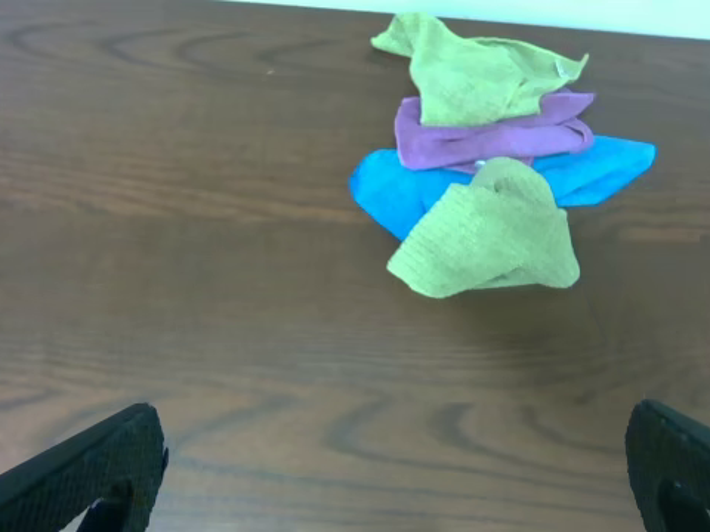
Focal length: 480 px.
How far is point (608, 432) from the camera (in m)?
0.43
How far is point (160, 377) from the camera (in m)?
0.42
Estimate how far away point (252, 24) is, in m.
0.63
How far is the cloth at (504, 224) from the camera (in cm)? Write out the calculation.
Real span ≈ 13.2 cm
Edges: (413, 231), (565, 220)
Span in pixels = √((565 − 413)² + (231 − 220)²) = 152 px
Distance = focal length × real span ÷ span in pixels = 480 × 13.2 ÷ 152 = 41.7 cm
